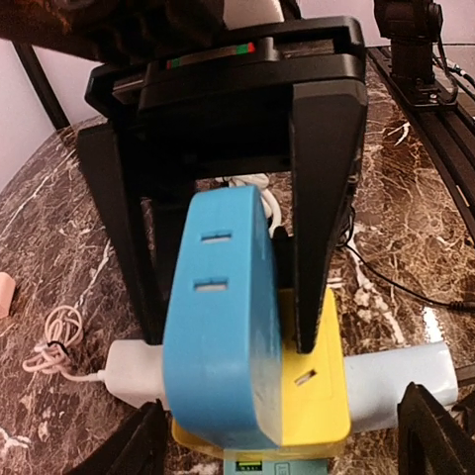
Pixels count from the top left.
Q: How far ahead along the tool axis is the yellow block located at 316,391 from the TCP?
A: roughly 0.8 cm
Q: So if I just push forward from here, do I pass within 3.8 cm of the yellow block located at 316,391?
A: yes
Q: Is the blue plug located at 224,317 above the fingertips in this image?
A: yes
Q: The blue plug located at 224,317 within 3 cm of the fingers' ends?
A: no
